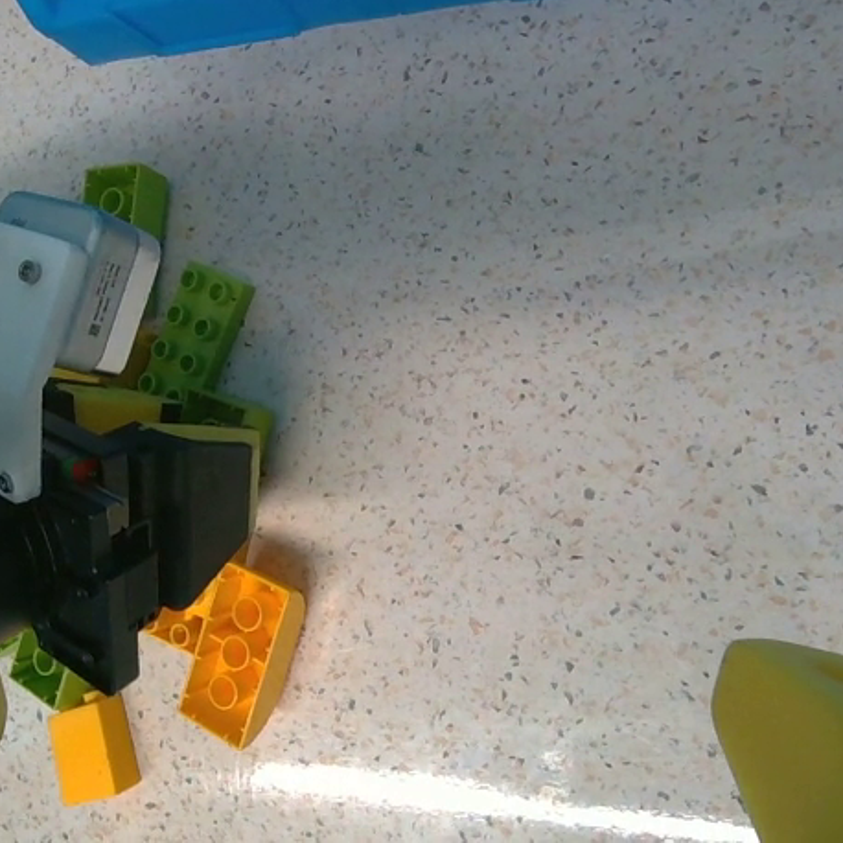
- If the gripper wants to line up with the green brick seen at (205, 409), which way should it move laterally?
- left
- right or left: to end up in the horizontal centre of the frame, which way does the lime green lego seen at (205, 317) move?
- right
- Hey, if I nudge the gripper 100 mm forward, are the fingertips going to end up short of the lime green lego seen at (205, 317)? (yes/no)
- yes
